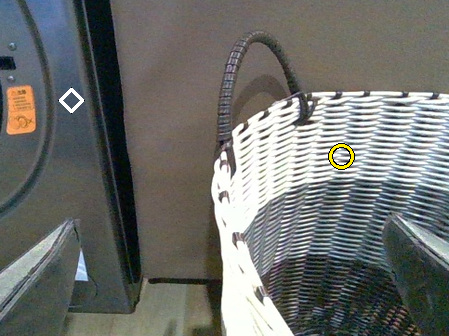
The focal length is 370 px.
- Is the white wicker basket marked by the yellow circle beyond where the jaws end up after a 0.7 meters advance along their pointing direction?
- no
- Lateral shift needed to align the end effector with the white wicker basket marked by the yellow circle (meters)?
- right 0.176 meters
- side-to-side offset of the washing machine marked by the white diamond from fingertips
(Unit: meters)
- left 0.146 meters
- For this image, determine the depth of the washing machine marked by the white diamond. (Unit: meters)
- 0.420 meters
